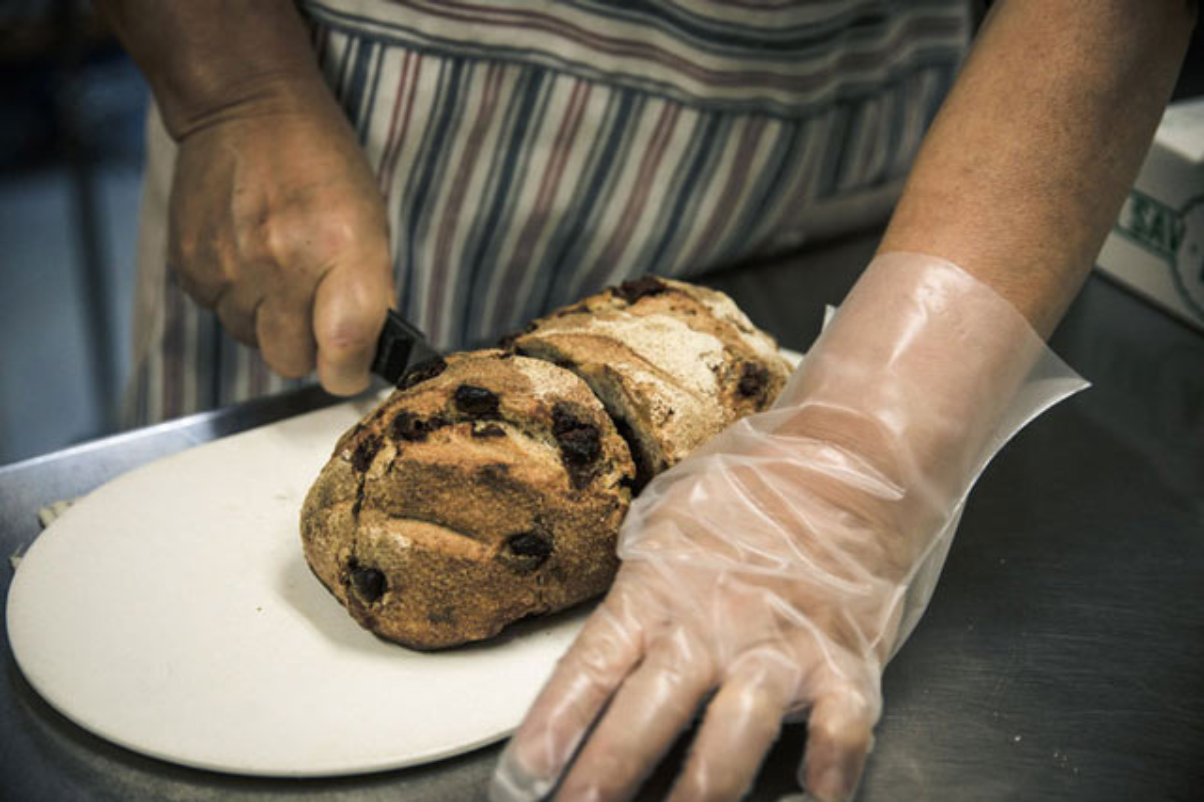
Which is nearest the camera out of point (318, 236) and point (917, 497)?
point (917, 497)
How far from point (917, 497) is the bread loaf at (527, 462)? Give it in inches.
about 6.1 inches
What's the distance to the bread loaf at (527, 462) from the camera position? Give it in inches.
about 28.0 inches
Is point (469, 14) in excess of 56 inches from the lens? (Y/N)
N
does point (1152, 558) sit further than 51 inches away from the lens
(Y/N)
N
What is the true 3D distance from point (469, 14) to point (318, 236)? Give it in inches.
about 5.2 inches
